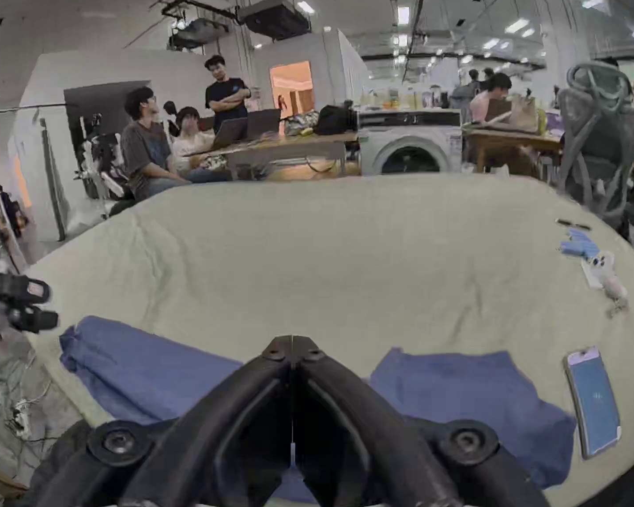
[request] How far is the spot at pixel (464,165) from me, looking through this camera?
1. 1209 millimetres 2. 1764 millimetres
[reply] 1. 1209 millimetres
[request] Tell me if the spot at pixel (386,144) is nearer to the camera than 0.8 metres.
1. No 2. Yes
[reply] 1. No
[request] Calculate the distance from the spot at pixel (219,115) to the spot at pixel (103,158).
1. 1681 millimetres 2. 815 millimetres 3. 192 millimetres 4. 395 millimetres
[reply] 1. 1681 millimetres
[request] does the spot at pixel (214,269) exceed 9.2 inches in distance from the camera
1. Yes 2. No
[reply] 1. Yes
